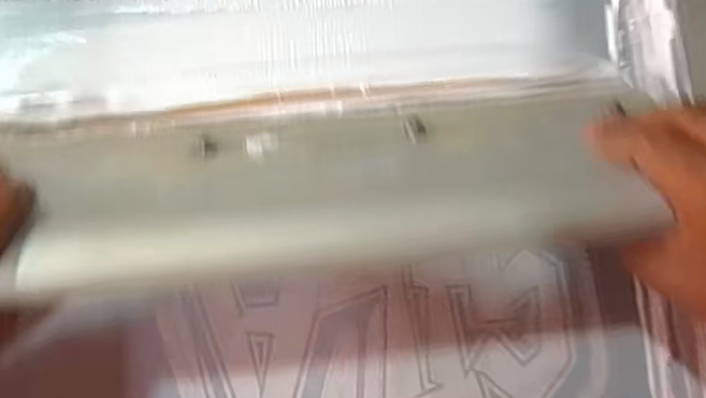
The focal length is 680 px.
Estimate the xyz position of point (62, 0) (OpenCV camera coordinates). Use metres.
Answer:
(-0.158, -0.108, 0.357)

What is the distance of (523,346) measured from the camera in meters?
0.371

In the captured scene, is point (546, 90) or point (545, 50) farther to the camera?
point (545, 50)

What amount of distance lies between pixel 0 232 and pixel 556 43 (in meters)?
0.304

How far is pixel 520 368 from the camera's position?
0.369 metres

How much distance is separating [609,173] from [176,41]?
0.227m

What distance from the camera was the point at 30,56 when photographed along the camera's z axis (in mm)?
349

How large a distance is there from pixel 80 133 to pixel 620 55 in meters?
0.297

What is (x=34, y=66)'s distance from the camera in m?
0.349

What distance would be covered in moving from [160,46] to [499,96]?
0.592 feet

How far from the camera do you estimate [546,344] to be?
37.3 centimetres

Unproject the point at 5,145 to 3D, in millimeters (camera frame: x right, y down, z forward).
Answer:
(-164, -25, 309)

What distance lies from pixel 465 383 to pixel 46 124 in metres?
0.252

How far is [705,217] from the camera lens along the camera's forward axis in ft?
0.910

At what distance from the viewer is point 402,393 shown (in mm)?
359

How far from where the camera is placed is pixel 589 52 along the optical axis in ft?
1.297

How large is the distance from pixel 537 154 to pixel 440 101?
57 millimetres

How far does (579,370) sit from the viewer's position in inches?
14.69

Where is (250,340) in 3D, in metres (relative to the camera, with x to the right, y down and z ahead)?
(-0.053, 0.072, 0.349)
